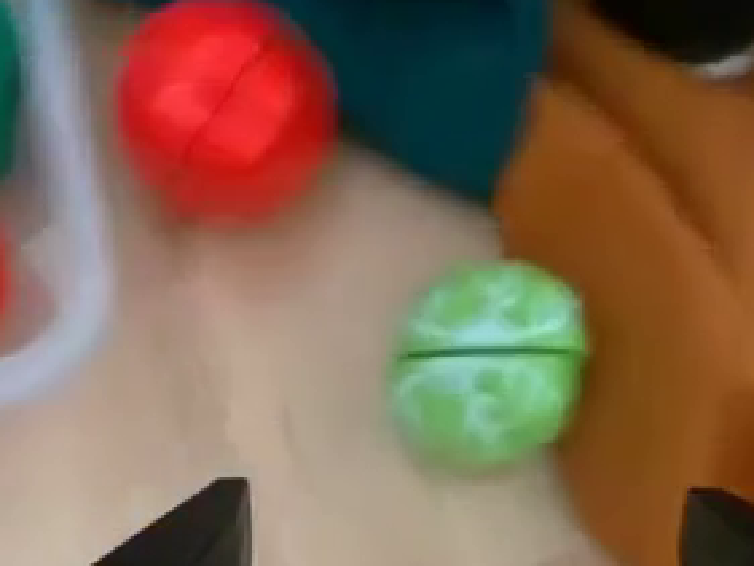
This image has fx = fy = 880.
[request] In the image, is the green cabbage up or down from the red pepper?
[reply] down
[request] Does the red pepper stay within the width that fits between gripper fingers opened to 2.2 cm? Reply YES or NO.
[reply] NO
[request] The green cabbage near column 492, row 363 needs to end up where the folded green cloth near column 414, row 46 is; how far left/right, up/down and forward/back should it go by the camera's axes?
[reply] 1.7 cm left, then 8.5 cm up, then 2.7 cm forward
